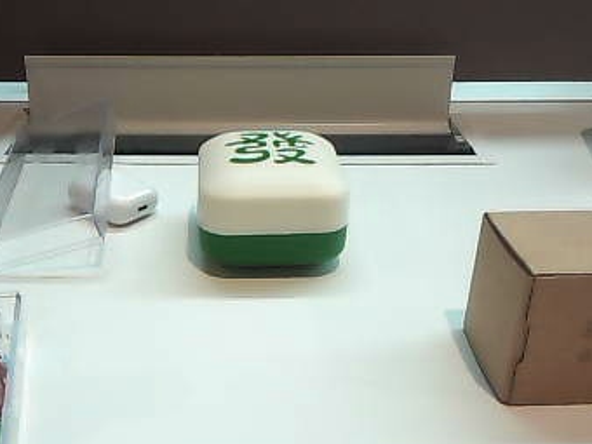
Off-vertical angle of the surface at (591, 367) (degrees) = 3 degrees
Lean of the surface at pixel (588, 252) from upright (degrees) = 89 degrees
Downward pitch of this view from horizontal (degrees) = 26 degrees
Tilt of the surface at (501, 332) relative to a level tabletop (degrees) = 88 degrees
